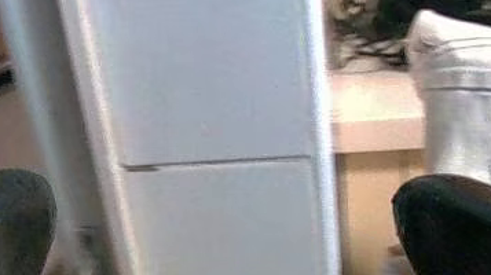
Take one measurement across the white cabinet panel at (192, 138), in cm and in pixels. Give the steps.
True size ≈ 16.9 cm
Edges: (43, 150), (331, 128)
Size in the image = √((331 - 43)² + (150 - 128)²) = 289 px
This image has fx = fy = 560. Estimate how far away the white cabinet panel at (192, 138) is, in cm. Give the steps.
Depth = focal length · true size / size in the image = 560 · 16.9 / 289 = 32.7 cm
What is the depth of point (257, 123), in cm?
31.7
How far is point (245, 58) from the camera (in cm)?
30.6
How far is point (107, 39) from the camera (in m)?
0.314
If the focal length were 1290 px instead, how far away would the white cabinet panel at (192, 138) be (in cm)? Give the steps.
Depth = focal length · true size / size in the image = 1290 · 16.9 / 289 = 75.4 cm
